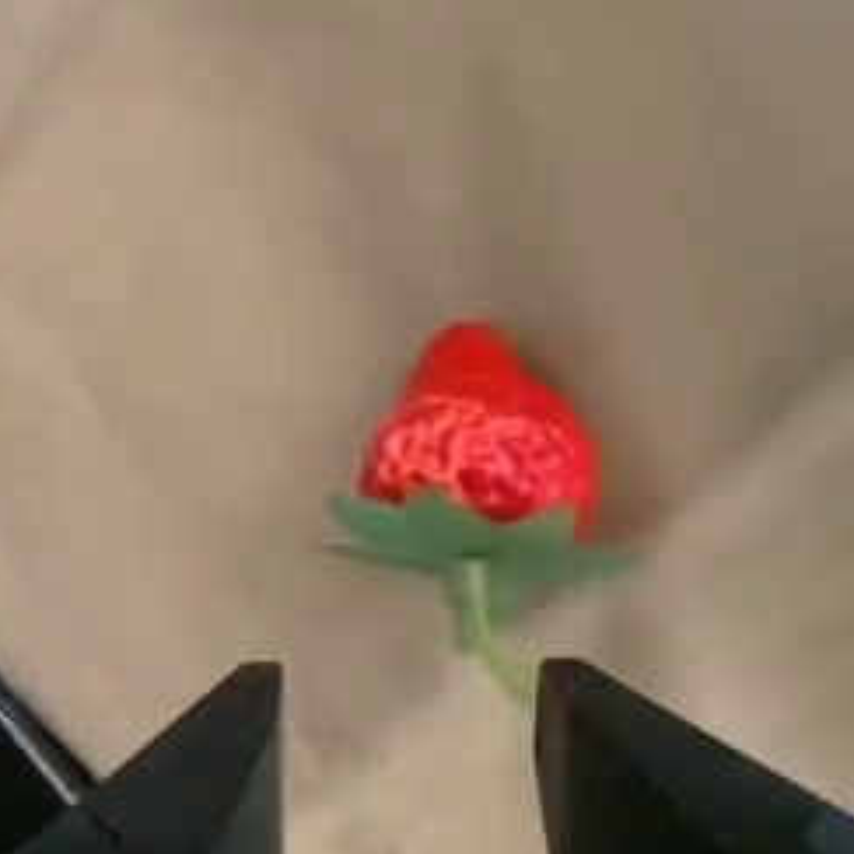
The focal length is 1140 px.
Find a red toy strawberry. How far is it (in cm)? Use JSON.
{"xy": [470, 512], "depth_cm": 15.2}
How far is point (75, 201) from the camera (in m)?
0.189
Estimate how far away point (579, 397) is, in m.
0.172
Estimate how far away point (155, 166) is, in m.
0.184
